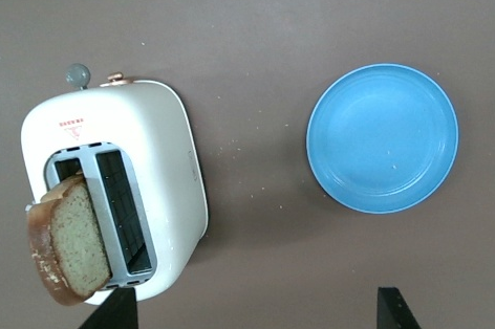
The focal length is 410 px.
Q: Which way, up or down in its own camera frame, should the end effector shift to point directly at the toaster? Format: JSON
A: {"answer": "up"}
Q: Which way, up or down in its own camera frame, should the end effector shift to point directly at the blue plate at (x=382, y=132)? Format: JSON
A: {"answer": "up"}
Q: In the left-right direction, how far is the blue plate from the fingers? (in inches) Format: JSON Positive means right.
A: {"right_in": 5.5}
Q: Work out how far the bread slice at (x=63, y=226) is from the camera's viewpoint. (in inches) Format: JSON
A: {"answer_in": 13.9}
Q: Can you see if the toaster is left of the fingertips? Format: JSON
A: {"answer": true}
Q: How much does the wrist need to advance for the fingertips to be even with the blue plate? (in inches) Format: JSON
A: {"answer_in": 15.2}
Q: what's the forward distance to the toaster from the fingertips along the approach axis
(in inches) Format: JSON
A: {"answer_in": 8.9}
